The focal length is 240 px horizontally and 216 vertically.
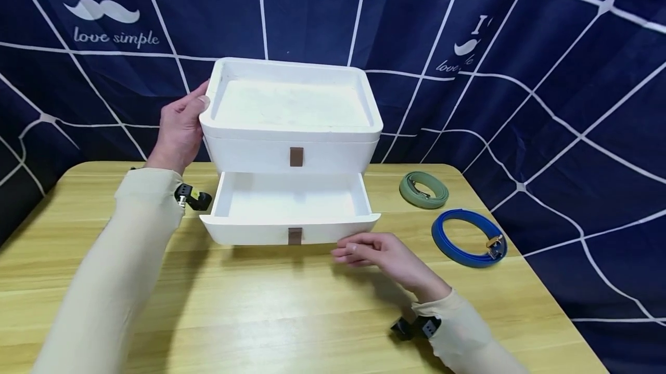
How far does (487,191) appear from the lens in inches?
24.76

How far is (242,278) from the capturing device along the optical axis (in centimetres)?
43.4

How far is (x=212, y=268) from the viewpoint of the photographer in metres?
0.44

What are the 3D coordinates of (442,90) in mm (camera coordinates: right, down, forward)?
(262, -237, 538)

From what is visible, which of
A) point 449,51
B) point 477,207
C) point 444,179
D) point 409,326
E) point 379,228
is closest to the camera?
point 409,326

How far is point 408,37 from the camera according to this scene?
17.09 inches

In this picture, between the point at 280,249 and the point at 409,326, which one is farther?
the point at 280,249

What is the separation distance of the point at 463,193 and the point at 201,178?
70.3 cm

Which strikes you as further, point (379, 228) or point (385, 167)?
point (385, 167)

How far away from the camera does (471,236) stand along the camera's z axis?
22.18 inches

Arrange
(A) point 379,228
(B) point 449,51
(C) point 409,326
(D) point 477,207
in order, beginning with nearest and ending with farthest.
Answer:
(C) point 409,326, (B) point 449,51, (A) point 379,228, (D) point 477,207

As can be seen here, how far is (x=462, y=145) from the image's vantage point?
0.67 metres

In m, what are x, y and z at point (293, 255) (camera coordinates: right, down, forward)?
(-0.061, 0.149, 0.470)

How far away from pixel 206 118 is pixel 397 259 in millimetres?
347

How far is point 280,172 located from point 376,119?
0.19 m

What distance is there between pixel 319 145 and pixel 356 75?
0.21m

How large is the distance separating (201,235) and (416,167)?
1.960 feet

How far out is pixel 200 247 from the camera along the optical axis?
1.504 feet

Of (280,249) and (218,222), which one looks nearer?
(218,222)

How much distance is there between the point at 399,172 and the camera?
27.20 inches

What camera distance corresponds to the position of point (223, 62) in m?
0.43

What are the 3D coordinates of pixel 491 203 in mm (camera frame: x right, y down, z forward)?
(425, 49, 620)

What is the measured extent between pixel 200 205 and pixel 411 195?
46.0 cm
